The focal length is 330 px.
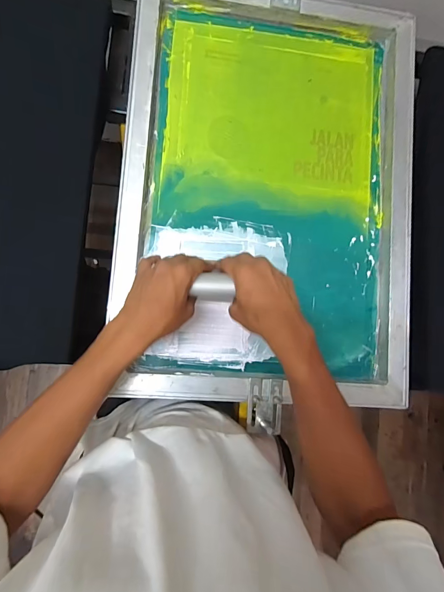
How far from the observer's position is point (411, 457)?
57.82 inches

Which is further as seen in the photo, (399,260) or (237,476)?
(399,260)

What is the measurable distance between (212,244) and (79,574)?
1.353ft

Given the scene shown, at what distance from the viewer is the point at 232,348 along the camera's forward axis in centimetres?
51.6

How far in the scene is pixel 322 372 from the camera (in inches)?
14.08

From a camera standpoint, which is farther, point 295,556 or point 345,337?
point 345,337

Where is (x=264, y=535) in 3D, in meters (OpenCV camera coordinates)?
(0.034, 0.192, 0.270)

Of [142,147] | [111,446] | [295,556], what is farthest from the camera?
[142,147]

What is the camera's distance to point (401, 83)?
559 mm

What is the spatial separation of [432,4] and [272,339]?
95.3 cm

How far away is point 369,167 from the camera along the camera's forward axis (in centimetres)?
56.8

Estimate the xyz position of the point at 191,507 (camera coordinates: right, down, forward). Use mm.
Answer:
(-26, 176, 279)

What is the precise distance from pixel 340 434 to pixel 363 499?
63mm

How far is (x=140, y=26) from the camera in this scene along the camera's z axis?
0.510 metres

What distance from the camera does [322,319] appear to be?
54.3 cm

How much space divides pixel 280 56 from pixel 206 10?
144mm

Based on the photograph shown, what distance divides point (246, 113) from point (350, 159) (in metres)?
0.194

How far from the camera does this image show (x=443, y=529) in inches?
59.46

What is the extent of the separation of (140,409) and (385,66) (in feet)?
2.362

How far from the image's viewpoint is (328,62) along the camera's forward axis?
564mm

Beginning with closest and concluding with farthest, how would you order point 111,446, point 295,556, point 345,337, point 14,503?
point 295,556
point 14,503
point 111,446
point 345,337

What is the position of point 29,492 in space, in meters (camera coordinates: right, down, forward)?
(-0.179, 0.181, 0.305)
